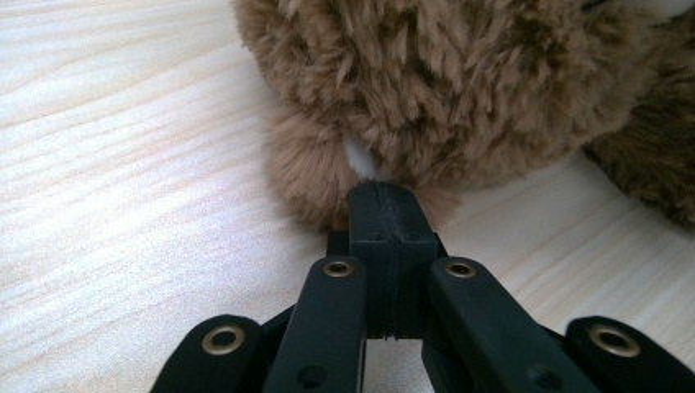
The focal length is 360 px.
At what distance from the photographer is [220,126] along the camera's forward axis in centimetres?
12.9

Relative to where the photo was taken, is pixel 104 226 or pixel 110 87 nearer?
pixel 104 226

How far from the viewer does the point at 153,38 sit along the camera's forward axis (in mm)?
147

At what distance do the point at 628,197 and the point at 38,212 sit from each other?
0.683 ft

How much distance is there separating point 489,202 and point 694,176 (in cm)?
6.5

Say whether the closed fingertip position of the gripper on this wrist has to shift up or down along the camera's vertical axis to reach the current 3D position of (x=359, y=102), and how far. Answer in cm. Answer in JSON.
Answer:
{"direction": "up", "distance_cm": 3.2}

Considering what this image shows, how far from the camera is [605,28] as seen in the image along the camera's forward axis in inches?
3.22

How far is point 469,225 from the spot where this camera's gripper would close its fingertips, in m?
0.04

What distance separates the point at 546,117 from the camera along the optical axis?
0.09m

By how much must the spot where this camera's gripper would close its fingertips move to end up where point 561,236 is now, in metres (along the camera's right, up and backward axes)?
(0.068, -0.007, -0.015)

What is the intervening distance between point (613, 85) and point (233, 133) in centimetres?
11.6

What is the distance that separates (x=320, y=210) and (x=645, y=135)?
0.12 metres

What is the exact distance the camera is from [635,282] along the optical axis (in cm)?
12.3

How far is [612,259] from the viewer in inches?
4.99

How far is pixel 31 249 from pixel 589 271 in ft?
0.57

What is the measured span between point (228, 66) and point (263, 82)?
1.6cm

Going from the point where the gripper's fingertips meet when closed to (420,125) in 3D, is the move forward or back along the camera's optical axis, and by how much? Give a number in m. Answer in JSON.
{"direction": "back", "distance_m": 0.023}

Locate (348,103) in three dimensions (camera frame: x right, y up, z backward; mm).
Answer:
(0, 22, -85)

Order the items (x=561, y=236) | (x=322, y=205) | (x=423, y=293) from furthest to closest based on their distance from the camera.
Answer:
1. (x=561, y=236)
2. (x=322, y=205)
3. (x=423, y=293)

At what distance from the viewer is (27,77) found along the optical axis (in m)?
0.13

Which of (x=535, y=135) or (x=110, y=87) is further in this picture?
(x=110, y=87)

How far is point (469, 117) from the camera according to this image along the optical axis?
88 mm

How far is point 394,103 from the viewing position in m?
0.09

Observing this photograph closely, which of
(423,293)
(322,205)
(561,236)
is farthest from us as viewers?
(561,236)

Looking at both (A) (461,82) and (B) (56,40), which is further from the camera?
(B) (56,40)

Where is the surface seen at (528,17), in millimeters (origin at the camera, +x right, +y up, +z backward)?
(39, 39, -76)

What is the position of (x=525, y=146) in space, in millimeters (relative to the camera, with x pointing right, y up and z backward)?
(48, 14, -97)
